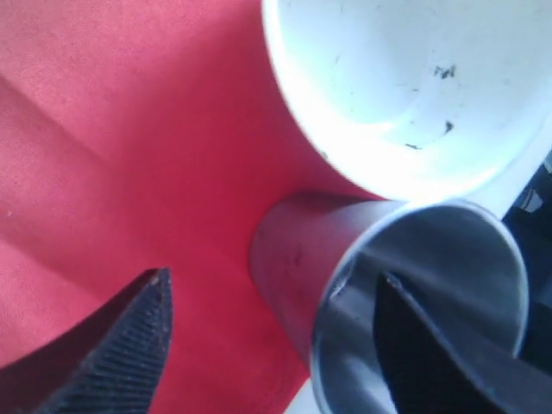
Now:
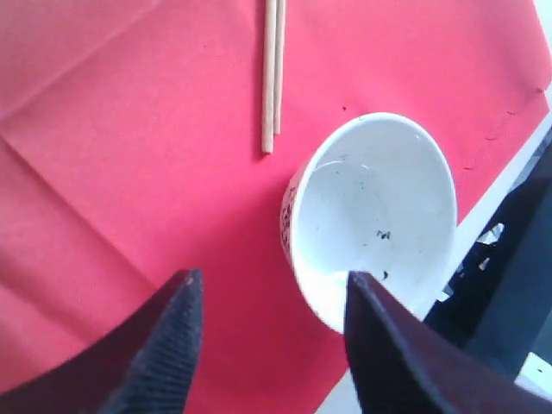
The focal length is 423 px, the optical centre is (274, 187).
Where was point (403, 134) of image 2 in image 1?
out of view
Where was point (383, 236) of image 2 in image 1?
[444, 75]
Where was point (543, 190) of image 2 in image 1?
out of view
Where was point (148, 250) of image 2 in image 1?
[55, 81]
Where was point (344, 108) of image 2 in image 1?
out of view
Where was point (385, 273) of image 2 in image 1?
[448, 124]
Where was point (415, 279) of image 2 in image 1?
[498, 127]
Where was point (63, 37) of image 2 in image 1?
out of view
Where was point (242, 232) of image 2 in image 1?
[213, 63]
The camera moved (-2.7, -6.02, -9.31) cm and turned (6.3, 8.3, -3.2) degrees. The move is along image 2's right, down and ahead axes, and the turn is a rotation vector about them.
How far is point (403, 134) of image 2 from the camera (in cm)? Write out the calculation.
In image 1: out of view, so can't triangulate
Estimated depth ≈ 25.9 cm
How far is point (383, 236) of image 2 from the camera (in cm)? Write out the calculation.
In image 1: (444, 75)
Lens distortion: small
With the camera's turn undone = (444, 75) rotated by (-6.3, -8.3, 3.2) degrees = (378, 135)
Shift in y = 135 − 236 = -101 px
Pixels from centre = 135 − 187 = -52 px
Depth = (focal length × move down − pixels from centre × move ahead) ÷ shift = (423 × (-6.02) − (-52) × (-9.31)) ÷ (-101) = (-2546.46 − 484.12) ÷ (-101) = -3030.58 ÷ (-101) = 30.0 cm
